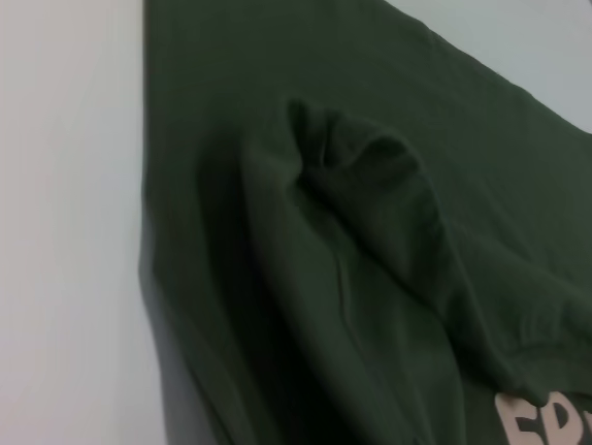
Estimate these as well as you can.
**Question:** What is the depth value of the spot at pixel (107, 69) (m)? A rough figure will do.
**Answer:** It's roughly 0.25 metres from the lens.

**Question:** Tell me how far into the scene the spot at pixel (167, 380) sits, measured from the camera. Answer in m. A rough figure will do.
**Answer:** The camera is 0.20 metres from the spot at pixel (167, 380).

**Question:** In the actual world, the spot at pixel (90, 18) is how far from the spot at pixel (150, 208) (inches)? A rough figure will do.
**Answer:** Best guess: 4 inches.

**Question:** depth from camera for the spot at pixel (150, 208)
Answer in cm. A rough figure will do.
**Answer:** Approximately 23 centimetres.

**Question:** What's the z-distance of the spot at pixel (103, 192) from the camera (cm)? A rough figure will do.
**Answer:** 22 centimetres.

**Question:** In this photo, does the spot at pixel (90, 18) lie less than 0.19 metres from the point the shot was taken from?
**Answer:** No.

